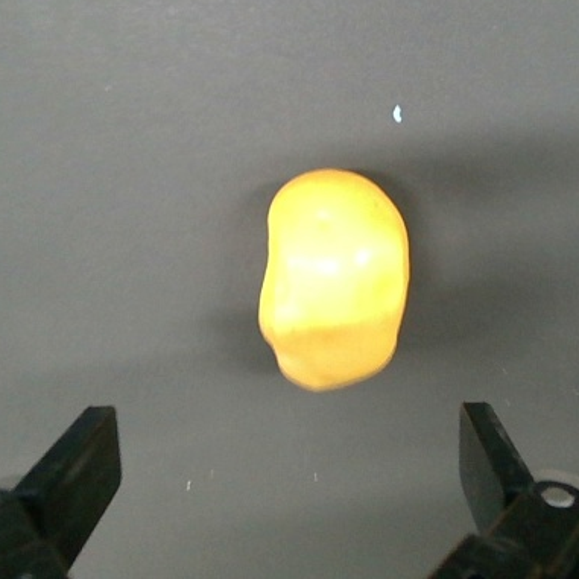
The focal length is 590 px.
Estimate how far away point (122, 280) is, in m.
0.279
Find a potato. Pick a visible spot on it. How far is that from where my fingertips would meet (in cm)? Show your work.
Where the fingertips would meet: pixel (291, 443), depth ≈ 16.4 cm
Potato: pixel (335, 280), depth ≈ 22.6 cm
Ahead = object depth − fingertip depth = 22.6 − 16.4 = 6.2 cm
Right of the fingertips ≈ 1.3 cm
Down from the fingertips ≈ -3.9 cm
Total distance = √(ahead² + right² + down²) = √(6.2² + 1.3² + (-3.9)²) = 7.4 cm
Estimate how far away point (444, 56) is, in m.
0.252
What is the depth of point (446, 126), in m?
0.260
